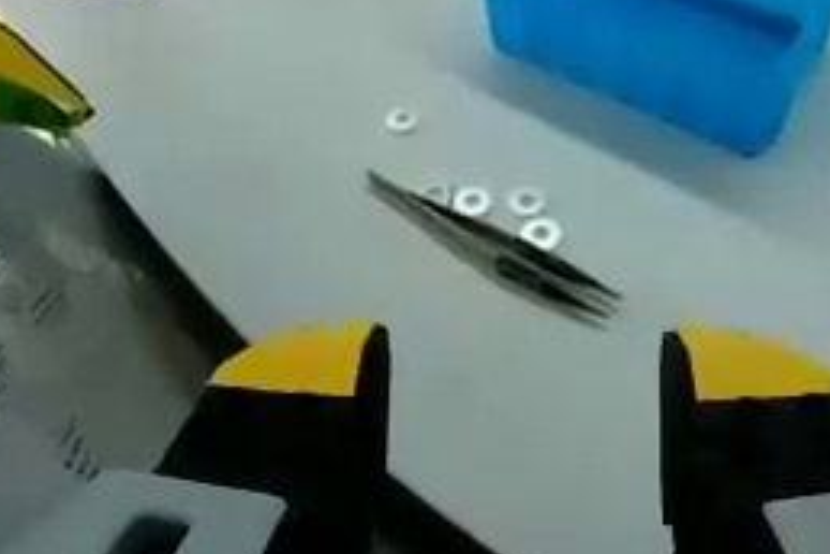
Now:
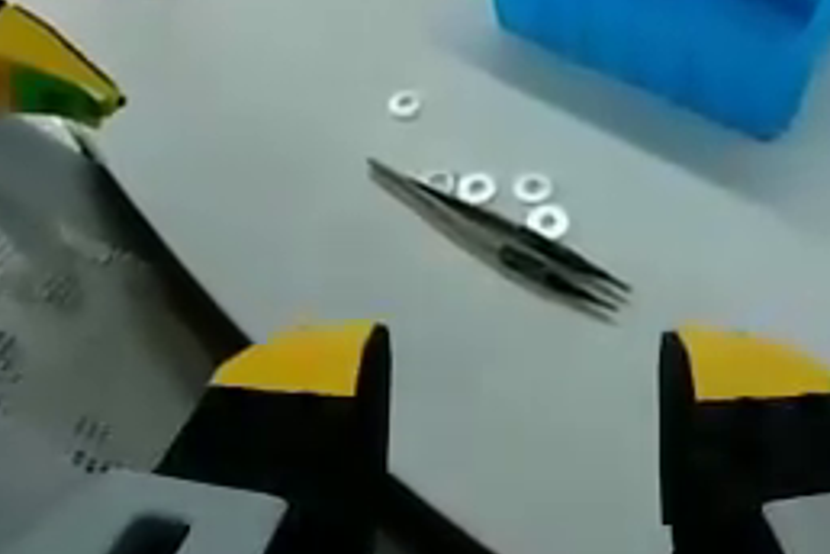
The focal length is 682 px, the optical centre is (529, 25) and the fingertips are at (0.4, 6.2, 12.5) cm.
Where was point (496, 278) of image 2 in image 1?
[491, 287]
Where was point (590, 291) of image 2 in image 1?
[582, 300]
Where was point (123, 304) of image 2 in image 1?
[118, 311]
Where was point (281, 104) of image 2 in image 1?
[277, 118]
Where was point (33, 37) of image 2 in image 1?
[4, 47]
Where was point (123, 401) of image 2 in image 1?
[120, 403]
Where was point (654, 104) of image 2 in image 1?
[644, 122]
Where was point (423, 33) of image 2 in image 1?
[418, 52]
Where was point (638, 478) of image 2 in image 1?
[637, 478]
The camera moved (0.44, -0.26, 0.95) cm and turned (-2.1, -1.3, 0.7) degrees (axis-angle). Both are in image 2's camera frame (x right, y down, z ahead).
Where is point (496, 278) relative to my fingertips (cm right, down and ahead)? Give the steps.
Match in image 1: (491, 287)
Lens distortion: too large to triangulate
Depth ≈ 23.8 cm
Right of the camera ≈ -1.2 cm
Down from the camera ≈ 9.3 cm
From the fingertips = (right, down, depth) - fingertips = (-1.2, 9.3, 23.8) - (0.4, 6.2, 12.5) = (-1.6, 3.1, 11.3) cm
Between the fingers? no
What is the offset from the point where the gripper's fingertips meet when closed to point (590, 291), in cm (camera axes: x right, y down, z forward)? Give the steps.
Match in image 1: (582, 300)
Lens distortion: too large to triangulate
Depth ≈ 23.2 cm
Right of the camera ≈ 2.2 cm
Down from the camera ≈ 9.6 cm
From the fingertips = (right, down, depth) - fingertips = (2.2, 9.6, 23.2) - (0.4, 6.2, 12.5) = (1.8, 3.4, 10.7) cm
Between the fingers? no
